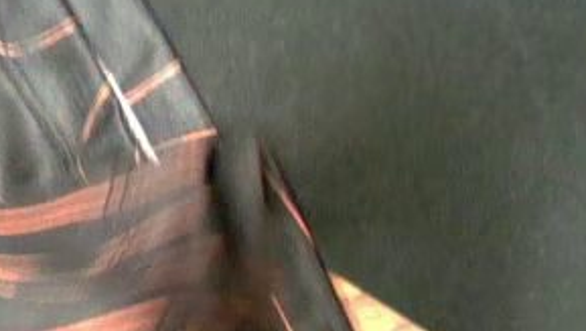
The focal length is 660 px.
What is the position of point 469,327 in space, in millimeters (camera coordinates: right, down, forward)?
(38, 36, 150)

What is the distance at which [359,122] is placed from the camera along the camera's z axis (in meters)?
0.149

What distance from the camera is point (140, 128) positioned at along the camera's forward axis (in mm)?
153

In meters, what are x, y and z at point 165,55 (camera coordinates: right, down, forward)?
(-0.030, -0.025, 0.152)

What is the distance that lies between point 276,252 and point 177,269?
2.4 centimetres

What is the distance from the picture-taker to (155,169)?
15.3 centimetres

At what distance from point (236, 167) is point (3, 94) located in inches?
2.32

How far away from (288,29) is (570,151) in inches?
2.49

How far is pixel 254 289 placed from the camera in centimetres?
15.4

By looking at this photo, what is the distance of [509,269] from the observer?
0.148m

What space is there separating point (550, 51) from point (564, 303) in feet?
0.170

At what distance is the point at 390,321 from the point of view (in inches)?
6.14

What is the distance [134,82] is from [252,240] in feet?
0.150

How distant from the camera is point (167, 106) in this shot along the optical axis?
15.3 centimetres

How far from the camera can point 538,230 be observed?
14.7cm

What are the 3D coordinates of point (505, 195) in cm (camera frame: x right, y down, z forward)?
(4.4, 0.7, 14.7)

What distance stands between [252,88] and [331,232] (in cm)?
3.7

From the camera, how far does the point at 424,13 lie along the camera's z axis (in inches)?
5.76
